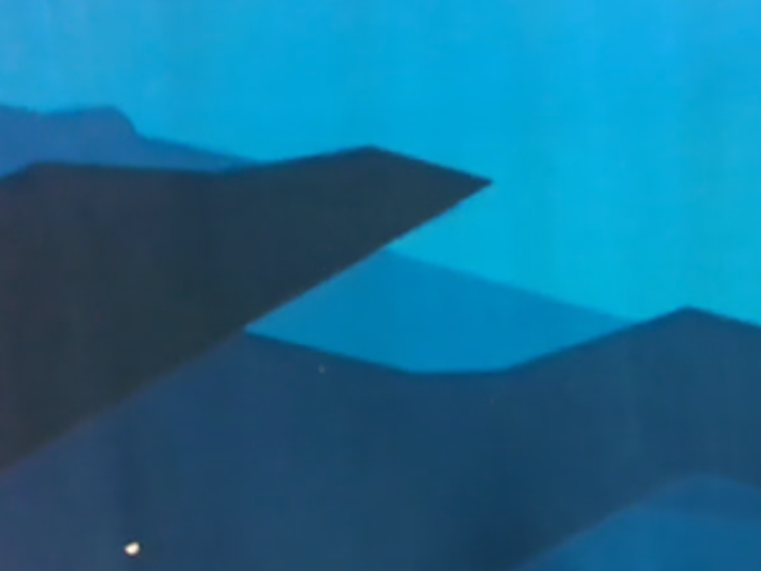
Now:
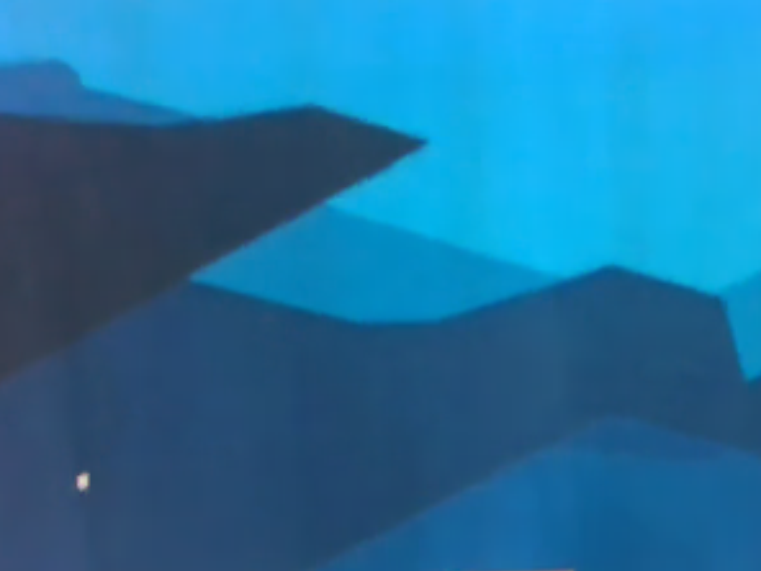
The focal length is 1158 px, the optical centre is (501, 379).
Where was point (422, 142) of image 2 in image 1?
[486, 182]
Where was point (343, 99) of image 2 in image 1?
[402, 138]
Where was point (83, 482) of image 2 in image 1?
[132, 551]
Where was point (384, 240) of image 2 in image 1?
[446, 285]
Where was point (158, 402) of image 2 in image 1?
[209, 462]
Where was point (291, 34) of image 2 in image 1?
[349, 73]
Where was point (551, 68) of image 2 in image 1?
[620, 100]
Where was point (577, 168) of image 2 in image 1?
[649, 205]
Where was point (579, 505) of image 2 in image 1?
out of view
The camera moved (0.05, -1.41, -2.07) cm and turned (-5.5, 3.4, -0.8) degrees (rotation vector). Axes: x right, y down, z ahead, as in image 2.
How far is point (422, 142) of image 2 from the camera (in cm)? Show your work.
Same point in image 1: (486, 182)
Lens distortion: small
With the camera's turn undone = (486, 182) rotated by (5.5, -3.4, 0.8) degrees = (420, 64)
Disparity in y = 64 - 142 = -78 px
Pixels from centre = 64 - 379 = -315 px
Depth = (focal length * move down - pixels from centre * move ahead) / disparity = (1158 * (-1.41) - (-315) * (-2.07)) / (-78) = (-1632.78 - 652.05) / (-78) = -2284.83 / (-78) = 29.3 cm
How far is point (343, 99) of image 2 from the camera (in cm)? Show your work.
Same point in image 1: (402, 138)
Lens distortion: small
With the camera's turn undone = (402, 138) rotated by (5.5, -3.4, 0.8) degrees = (333, 15)
Disparity in y = 15 - 99 = -84 px
Pixels from centre = 15 - 379 = -364 px
Depth = (focal length * move down - pixels from centre * move ahead) / disparity = (1158 * (-1.41) - (-364) * (-2.07)) / (-84) = (-1632.78 - 753.48) / (-84) = -2386.26 / (-84) = 28.4 cm
